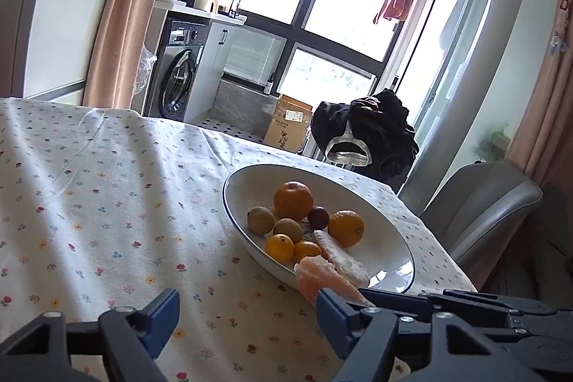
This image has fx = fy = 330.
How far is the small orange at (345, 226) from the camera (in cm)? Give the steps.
True size ≈ 4.0 cm
Opposite edges: (332, 214), (360, 240)
Apparent size = √((360 - 332)² + (240 - 214)²) = 38 px
Depth = focal length · true size / apparent size = 330 · 4.0 / 38 = 34.7 cm
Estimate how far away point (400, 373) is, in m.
0.226
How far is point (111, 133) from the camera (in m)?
0.403
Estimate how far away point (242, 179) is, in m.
0.336
